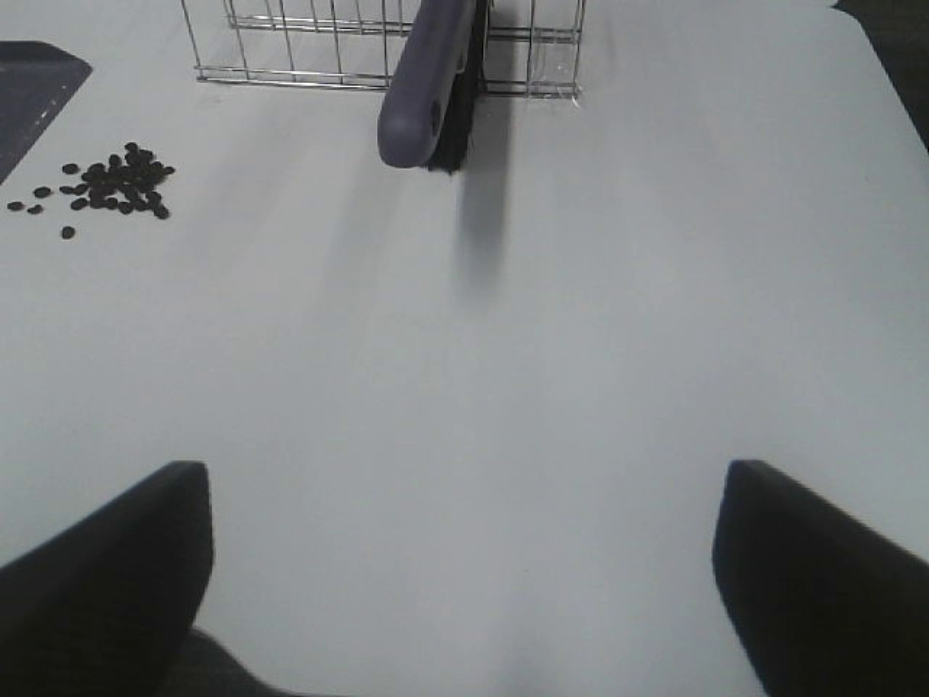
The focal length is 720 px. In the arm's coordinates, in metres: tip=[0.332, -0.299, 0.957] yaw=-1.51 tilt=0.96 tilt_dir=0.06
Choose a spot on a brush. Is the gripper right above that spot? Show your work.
Brush: at (428, 82)
Going straight down, the gripper lands: below the image
Gap right in the image ≈ -0.013 m
Gap up in the image ≈ 0.258 m
Image right, in the arm's axes = (cos(yaw), sin(yaw)) = (cos(-1.51), sin(-1.51)) = (0.061, -0.998)
Image up, in the arm's axes = (-sin(yaw), cos(yaw)) = (0.998, 0.061)
Move = gap right × image right + gap up × image up = -0.013 × (0.061, -0.998) + 0.258 × (0.998, 0.061) = (0.257, 0.029) m
New position = tip + move = (0.332, -0.299) + (0.257, 0.029) = (0.589, -0.270) m
Distance to move = √(0.257² + 0.029²) = 0.259 m
Lined up (within 0.02 m)? 0.259 ≥ 0.02, so no
